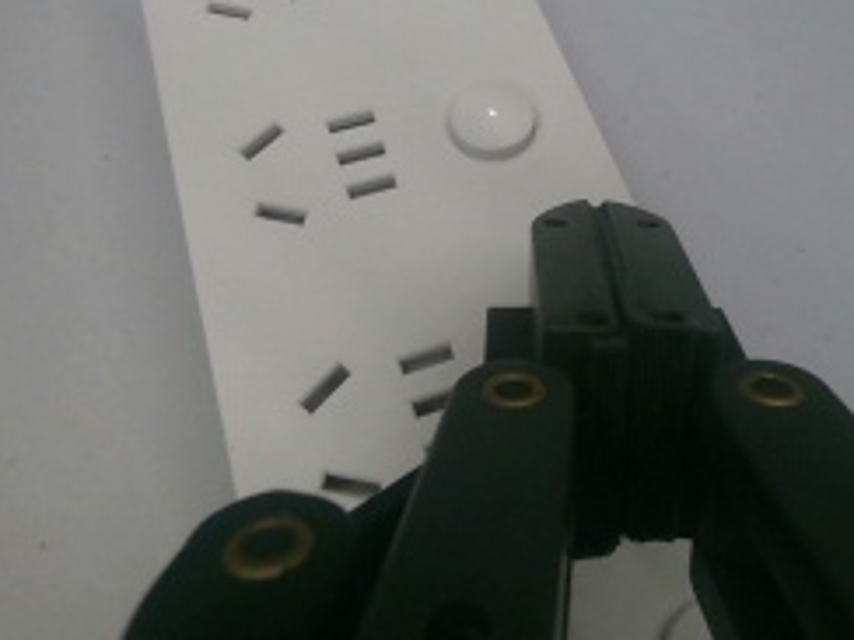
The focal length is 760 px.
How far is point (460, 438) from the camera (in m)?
0.07
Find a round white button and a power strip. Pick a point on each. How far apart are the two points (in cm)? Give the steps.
Round white button: at (491, 110), depth: about 12.4 cm
Power strip: at (383, 131), depth: about 12.3 cm
Gap across the image: about 1.8 cm
Depth gap = 12.4 - 12.3 = 0.1 cm
Total distance = sqrt(gap across the image^2 + depth gap^2) = sqrt(1.8^2 + 0.1^2) = 1.8 cm
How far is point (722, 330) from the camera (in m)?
0.07
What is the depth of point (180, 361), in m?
0.13
